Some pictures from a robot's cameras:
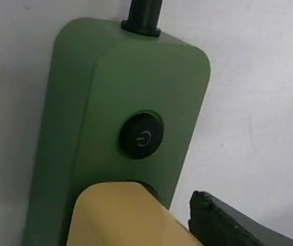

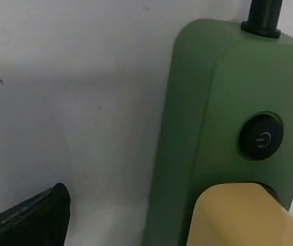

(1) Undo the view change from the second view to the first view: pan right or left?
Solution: left
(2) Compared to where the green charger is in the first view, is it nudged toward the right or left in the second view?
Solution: right
